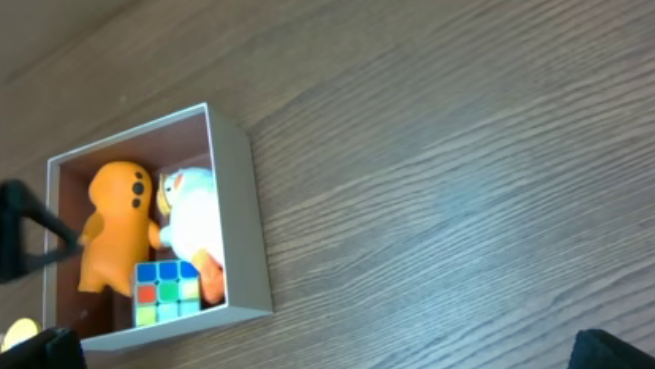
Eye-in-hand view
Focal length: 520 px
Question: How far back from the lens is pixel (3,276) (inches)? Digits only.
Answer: 13

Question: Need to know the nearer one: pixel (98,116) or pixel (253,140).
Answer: pixel (253,140)

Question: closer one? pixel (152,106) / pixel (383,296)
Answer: pixel (383,296)

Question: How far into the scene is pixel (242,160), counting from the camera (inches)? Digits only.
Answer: 21

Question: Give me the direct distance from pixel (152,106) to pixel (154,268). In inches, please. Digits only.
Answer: 9

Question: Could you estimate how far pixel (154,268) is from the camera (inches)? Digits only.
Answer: 19

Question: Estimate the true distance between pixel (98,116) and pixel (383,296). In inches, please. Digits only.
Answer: 17

